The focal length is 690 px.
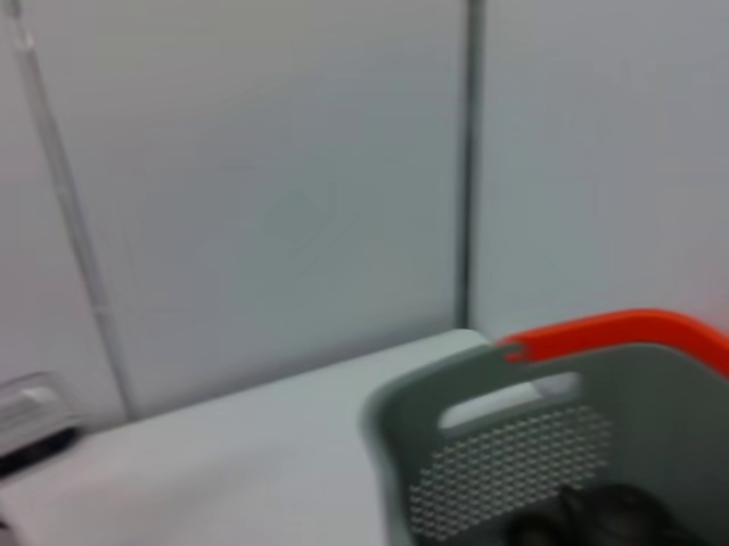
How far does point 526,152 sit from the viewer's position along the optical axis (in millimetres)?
685

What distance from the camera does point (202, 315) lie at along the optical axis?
71.7cm

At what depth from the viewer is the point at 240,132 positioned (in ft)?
2.08

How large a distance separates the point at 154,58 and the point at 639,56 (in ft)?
1.27

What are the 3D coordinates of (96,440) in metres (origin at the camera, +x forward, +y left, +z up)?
(0.705, 0.279, -0.167)

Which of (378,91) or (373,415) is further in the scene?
(378,91)

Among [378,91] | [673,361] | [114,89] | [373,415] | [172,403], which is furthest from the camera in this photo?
[172,403]

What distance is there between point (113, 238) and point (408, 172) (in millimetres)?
296

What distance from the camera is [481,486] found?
53.3cm

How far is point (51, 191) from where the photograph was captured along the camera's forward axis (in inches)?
23.64

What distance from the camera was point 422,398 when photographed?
0.47 m

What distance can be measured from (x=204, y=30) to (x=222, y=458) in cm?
39.2

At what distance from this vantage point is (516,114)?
2.261 ft

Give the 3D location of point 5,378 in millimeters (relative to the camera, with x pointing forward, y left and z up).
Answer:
(670, 353, -98)

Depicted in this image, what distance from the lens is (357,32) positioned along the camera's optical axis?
2.044 ft

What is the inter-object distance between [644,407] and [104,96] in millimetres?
501

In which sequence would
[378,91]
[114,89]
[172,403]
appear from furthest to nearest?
[172,403]
[378,91]
[114,89]

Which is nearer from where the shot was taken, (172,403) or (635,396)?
(635,396)

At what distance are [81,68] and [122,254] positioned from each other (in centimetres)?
17.3

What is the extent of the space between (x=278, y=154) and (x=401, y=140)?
0.13 m

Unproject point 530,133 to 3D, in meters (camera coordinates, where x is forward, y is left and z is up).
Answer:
(0.669, -0.153, 0.138)

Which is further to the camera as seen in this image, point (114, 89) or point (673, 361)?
point (114, 89)

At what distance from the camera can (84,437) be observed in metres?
0.72
